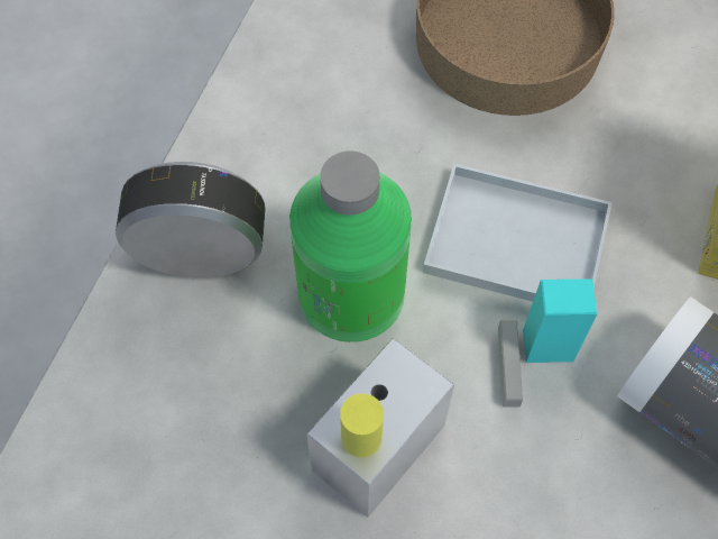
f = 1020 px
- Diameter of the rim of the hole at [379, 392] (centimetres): 0.9
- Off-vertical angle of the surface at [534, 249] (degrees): 90
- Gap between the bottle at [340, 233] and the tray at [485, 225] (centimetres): 1.4
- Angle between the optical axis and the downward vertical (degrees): 27
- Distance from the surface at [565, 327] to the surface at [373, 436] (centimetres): 14.0
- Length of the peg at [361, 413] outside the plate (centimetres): 3.7
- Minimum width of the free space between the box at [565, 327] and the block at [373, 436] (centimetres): 6.3
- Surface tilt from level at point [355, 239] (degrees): 54
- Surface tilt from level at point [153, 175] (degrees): 24
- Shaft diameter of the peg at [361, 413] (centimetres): 2.1
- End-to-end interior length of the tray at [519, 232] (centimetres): 9.9
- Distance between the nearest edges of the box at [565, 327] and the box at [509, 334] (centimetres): 0.5
